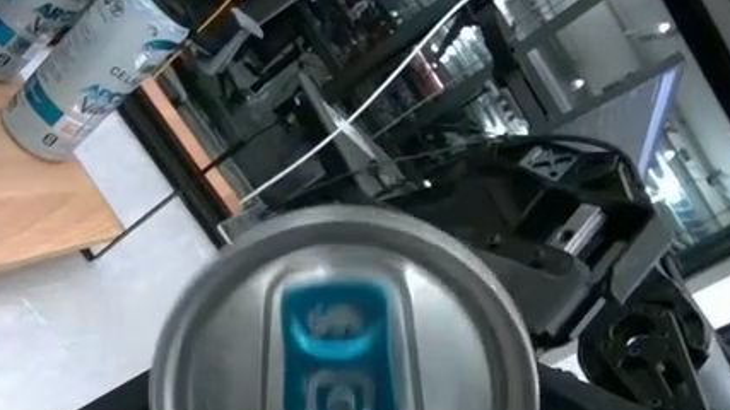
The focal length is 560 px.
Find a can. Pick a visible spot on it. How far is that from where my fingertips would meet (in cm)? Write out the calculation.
Where the fingertips would meet: pixel (347, 381), depth ≈ 11.0 cm
Can: pixel (346, 373), depth ≈ 7.5 cm
Ahead = object depth − fingertip depth = 7.5 − 11.0 = -3.5 cm
Right of the fingertips ≈ -0.3 cm
Down from the fingertips ≈ -0.7 cm
Distance = √(ahead² + right² + down²) = √((-3.5)² + (-0.3)² + (-0.7)²) = 3.6 cm
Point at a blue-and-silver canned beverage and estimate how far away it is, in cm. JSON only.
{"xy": [129, 31], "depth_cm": 36.1}
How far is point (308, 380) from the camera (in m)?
0.08
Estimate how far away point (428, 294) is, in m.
0.08
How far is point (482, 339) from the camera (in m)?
0.07
